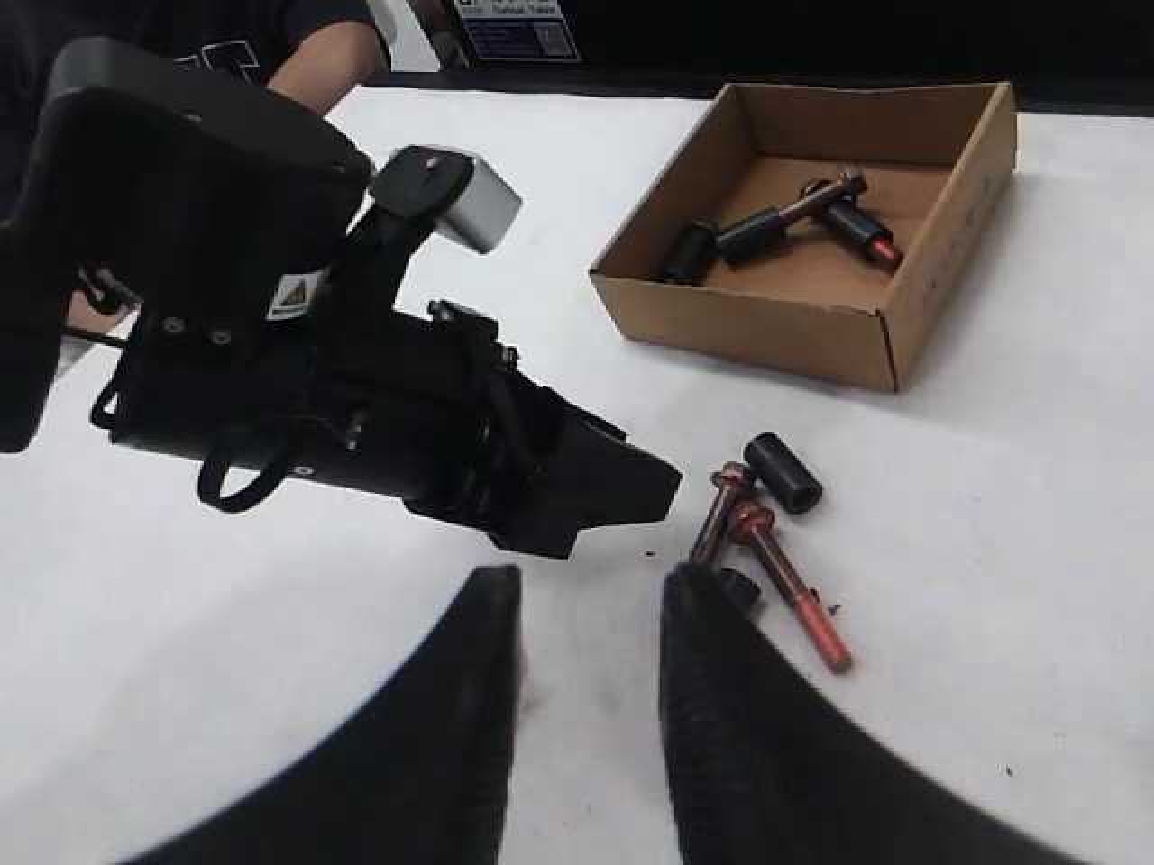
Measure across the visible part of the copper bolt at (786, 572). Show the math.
Real span ≈ 7.4 cm
Edge pixels: (736, 505), (852, 659)
Span in pixels = √((852 - 736)² + (659 - 505)²) = 193 px
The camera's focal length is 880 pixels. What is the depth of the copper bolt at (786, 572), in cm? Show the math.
Depth = focal length · real span / span in pixels = 880 · 7.4 / 193 = 33.7 cm
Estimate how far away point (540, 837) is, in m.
0.325
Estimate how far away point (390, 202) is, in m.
0.259
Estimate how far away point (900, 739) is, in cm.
30.1
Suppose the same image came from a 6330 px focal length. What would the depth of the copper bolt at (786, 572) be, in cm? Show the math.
Depth = focal length · real span / span in pixels = 6330 · 7.4 / 193 = 242.7 cm
